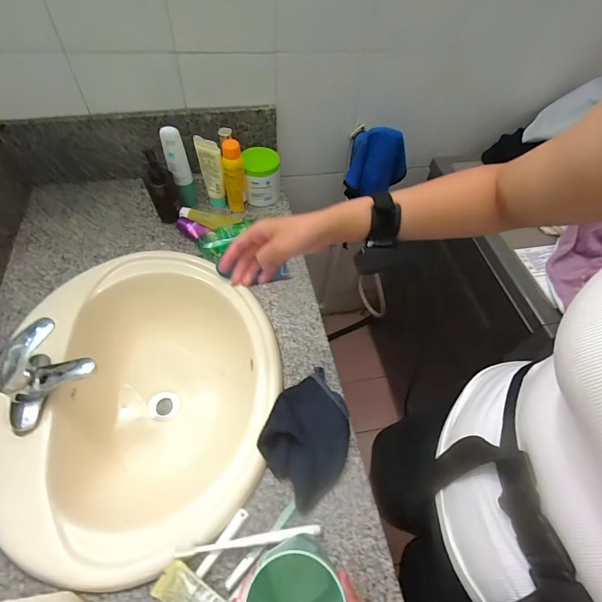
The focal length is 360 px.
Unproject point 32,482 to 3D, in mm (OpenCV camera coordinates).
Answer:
(-364, 247, 483)

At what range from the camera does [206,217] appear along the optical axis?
773mm

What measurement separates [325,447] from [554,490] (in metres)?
0.313

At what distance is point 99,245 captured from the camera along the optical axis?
29.14 inches

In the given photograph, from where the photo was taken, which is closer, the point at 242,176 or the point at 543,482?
the point at 543,482

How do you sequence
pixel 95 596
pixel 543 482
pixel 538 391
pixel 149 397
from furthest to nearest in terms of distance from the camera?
pixel 149 397 → pixel 95 596 → pixel 538 391 → pixel 543 482

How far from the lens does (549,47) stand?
0.861 m

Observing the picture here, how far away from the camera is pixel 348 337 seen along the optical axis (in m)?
1.514

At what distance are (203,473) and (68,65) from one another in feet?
2.632

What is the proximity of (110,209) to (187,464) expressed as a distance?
0.571 meters

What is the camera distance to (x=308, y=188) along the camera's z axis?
1012 mm

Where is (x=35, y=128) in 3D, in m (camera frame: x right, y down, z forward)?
(-0.543, -0.353, 0.726)

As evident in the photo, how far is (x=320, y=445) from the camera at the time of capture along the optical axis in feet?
1.760

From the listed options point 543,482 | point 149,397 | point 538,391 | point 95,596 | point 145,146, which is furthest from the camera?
point 145,146

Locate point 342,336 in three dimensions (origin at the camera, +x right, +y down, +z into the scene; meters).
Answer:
(0.177, 0.152, 1.518)

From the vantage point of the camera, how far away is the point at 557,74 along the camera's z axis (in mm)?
932

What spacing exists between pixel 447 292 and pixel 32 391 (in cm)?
83.6

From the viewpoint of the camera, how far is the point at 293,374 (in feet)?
1.981

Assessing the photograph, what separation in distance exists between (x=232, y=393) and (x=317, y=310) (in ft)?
0.828

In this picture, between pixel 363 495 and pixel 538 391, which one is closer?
pixel 538 391

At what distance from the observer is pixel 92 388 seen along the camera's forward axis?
25.59 inches

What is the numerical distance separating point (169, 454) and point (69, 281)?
0.374 m

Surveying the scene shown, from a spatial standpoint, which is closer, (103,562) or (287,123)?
(103,562)
